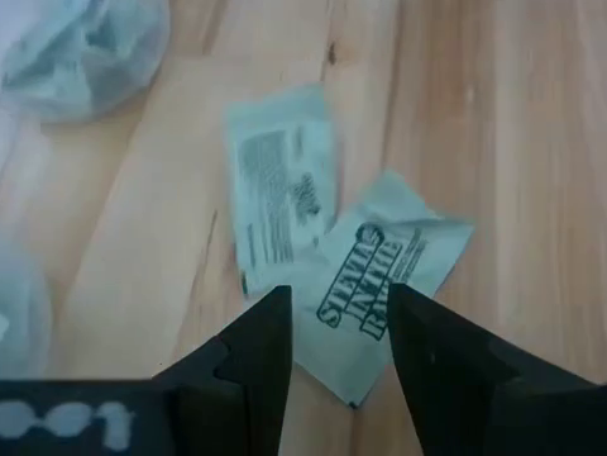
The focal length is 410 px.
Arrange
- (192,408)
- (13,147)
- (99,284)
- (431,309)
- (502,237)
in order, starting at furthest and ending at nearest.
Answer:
(13,147)
(99,284)
(502,237)
(431,309)
(192,408)

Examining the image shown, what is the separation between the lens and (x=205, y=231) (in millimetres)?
135

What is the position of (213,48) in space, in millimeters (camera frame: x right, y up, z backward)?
(-37, 74, -170)

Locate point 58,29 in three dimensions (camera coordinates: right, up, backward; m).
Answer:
(-0.086, 0.070, -0.144)

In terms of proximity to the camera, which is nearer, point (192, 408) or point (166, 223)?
point (192, 408)

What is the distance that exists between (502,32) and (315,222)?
97 millimetres

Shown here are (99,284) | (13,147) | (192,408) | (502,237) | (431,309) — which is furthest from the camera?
(13,147)

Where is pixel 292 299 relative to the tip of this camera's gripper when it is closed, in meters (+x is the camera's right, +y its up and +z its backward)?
(-0.014, 0.000, -0.006)

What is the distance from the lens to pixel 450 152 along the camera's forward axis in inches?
5.05

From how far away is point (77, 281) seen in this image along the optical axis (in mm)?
136

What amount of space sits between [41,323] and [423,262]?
118mm

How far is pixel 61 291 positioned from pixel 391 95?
13.0cm

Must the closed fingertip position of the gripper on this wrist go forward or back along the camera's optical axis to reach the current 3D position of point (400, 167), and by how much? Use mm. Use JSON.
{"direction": "forward", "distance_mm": 21}

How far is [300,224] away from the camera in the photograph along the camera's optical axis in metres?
0.125

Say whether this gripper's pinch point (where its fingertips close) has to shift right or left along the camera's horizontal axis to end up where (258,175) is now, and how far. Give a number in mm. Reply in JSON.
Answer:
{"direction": "left", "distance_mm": 26}

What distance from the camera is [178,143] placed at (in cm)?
15.2

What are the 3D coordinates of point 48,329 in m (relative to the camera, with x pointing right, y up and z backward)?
(-0.081, -0.033, -0.130)

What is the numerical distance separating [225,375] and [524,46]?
0.475 ft

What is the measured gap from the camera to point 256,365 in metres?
0.064

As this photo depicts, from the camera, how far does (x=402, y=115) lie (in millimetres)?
138

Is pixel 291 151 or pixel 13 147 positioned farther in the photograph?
pixel 13 147

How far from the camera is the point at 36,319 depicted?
12.8 cm

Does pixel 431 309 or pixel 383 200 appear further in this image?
pixel 383 200

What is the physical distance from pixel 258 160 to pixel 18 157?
0.106 metres

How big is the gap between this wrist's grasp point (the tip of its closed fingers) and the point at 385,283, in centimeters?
1.3

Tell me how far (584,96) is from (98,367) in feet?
0.563

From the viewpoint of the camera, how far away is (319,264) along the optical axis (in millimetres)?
118
